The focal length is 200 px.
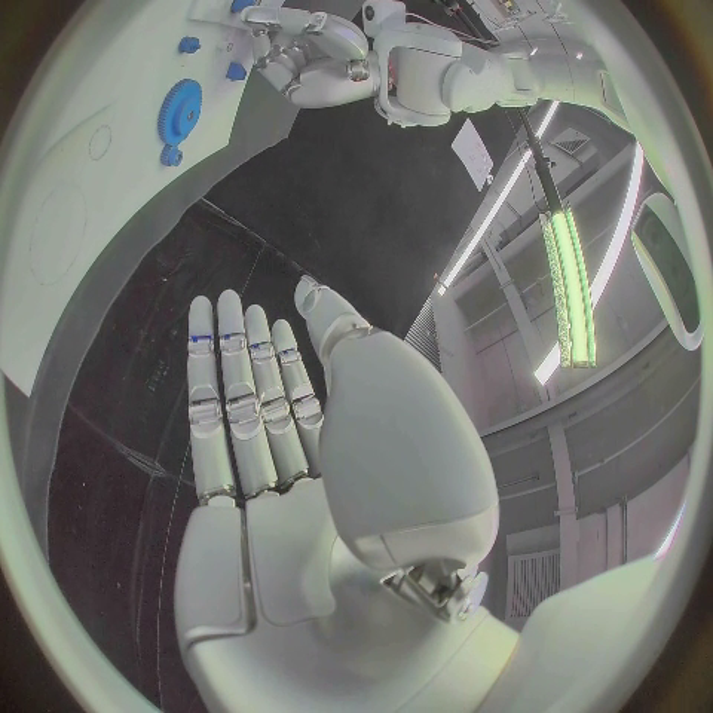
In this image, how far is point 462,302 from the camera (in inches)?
101.30

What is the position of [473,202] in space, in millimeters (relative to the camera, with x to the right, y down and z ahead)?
(751, -747, 948)

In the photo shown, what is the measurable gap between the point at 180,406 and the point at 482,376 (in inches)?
117.56

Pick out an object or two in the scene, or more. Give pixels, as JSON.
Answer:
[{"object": "disc", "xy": [178, 109]}]

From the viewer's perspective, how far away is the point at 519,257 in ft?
6.76

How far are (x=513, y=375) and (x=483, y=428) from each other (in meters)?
0.67

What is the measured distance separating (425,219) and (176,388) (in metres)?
1.30

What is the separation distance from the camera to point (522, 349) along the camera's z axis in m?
2.00

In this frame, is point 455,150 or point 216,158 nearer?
point 216,158

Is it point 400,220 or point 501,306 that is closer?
point 400,220

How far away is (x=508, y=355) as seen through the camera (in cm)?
213.5

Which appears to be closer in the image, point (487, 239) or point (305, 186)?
point (305, 186)

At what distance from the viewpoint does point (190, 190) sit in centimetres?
21.7

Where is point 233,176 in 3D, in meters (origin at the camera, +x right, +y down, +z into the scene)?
(-0.506, -0.630, 0.654)

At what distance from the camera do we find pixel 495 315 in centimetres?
232.8

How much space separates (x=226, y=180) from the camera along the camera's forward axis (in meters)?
0.65

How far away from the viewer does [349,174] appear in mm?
781

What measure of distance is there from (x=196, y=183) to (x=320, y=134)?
71.7 cm
